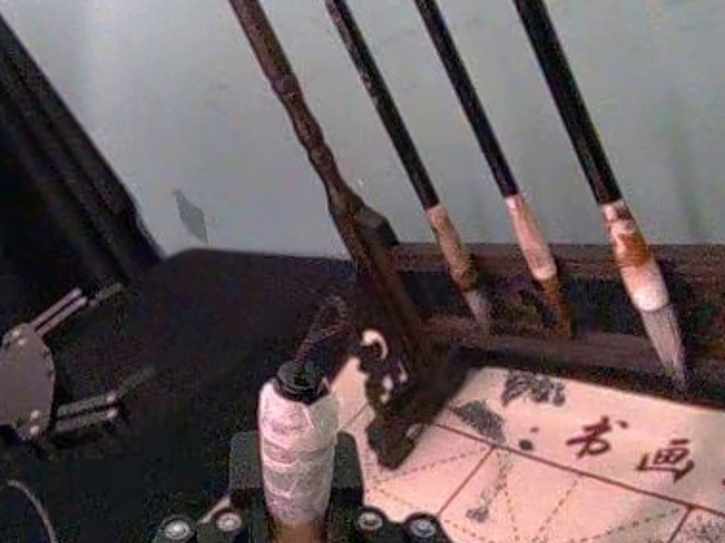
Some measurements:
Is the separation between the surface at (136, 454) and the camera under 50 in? yes
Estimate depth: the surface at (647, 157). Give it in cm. About 41.1 cm from the camera.
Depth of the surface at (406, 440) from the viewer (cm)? About 41.8 cm from the camera.
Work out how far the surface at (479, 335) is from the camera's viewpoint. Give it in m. 0.376 m.
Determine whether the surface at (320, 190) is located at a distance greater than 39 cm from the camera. yes
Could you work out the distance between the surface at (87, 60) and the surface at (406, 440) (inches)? ~22.7 in
